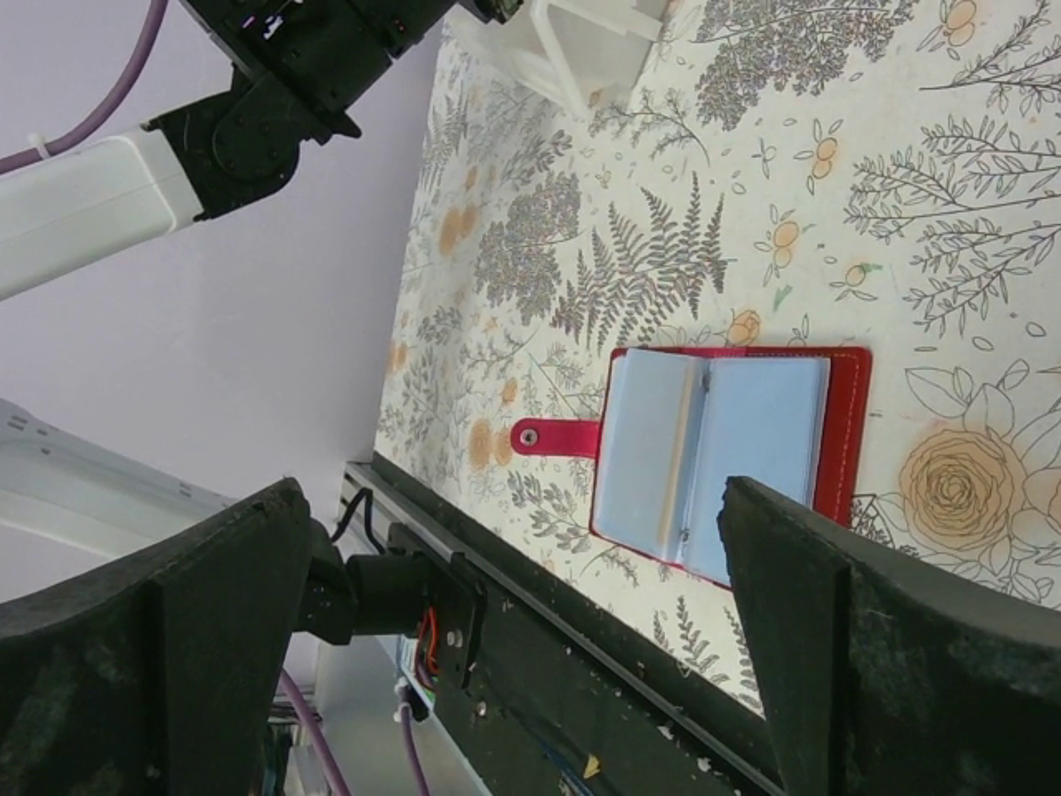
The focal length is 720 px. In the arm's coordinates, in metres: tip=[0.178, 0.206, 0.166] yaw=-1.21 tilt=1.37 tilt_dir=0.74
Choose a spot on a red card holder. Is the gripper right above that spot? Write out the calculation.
Red card holder: pixel (544, 438)
Where the gripper would land: (972, 526)
Offset right in the picture ≈ -0.207 m
Offset up in the picture ≈ 0.066 m
Picture right, in the arm's axes = (cos(yaw), sin(yaw)) = (cos(-1.21), sin(-1.21)) = (0.353, -0.936)
Picture up, in the arm's axes = (-sin(yaw), cos(yaw)) = (0.936, 0.353)
Move = offset right × picture right + offset up × picture up = -0.207 × (0.353, -0.936) + 0.066 × (0.936, 0.353) = (-0.011, 0.217) m
Target = tip + move = (0.178, 0.206) + (-0.011, 0.217) = (0.167, 0.423) m
Distance to move = √((-0.011)² + 0.217²) = 0.217 m
Lined up (within 0.02 m)? 0.217 ≥ 0.02, so no
